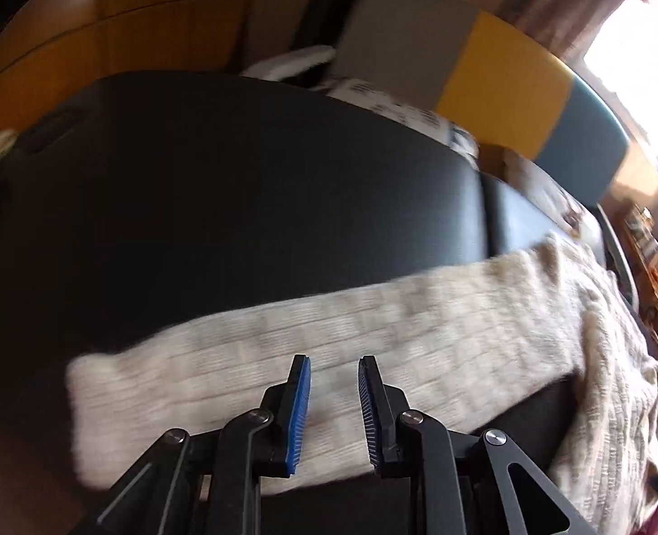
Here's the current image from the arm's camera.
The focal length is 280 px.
Give me the depth of the spot at 362,98. Round it. Answer: Maybe 24 inches.
I want to know how far the spot at 354,228 is from the camera. Round it. Answer: 9 inches.
What's the depth to the spot at 231,121? Round it. Answer: About 12 inches.
Which sits in front relative to the camera, the spot at 554,356 or the spot at 249,83? Answer: Going with the spot at 554,356.
